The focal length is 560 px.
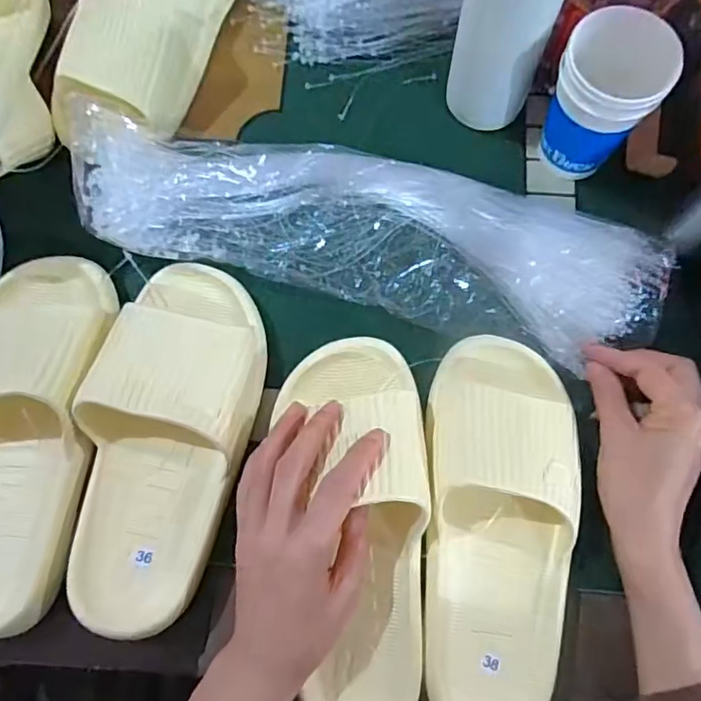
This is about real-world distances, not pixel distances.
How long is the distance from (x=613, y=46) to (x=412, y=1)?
0.623 feet

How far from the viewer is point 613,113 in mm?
383

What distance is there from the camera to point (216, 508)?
1.195 ft

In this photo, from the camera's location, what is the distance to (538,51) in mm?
408

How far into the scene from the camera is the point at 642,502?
0.332 meters

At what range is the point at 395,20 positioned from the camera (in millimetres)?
487

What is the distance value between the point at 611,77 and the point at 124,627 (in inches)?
18.44

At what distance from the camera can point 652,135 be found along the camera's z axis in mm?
456

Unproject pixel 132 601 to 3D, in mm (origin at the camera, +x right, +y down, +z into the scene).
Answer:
(-136, 158, 344)

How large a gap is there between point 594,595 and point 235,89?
479 millimetres

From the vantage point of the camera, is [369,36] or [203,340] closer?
[203,340]

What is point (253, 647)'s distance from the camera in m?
0.304

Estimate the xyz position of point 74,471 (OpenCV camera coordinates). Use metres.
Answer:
(-0.182, 0.081, 0.371)

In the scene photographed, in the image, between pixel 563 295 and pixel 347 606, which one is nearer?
pixel 347 606

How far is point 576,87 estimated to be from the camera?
1.249 ft

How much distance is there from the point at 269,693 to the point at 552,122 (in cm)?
43.4

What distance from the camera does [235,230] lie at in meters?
0.420

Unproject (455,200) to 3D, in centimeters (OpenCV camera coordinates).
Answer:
(7.9, -11.2, 42.7)

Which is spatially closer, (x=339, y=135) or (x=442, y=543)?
(x=442, y=543)

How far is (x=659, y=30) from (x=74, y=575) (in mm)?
499

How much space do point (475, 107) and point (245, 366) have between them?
264mm

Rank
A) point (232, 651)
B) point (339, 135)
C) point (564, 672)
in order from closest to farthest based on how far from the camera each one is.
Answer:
point (232, 651) → point (564, 672) → point (339, 135)

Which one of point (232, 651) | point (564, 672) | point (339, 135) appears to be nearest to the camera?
point (232, 651)
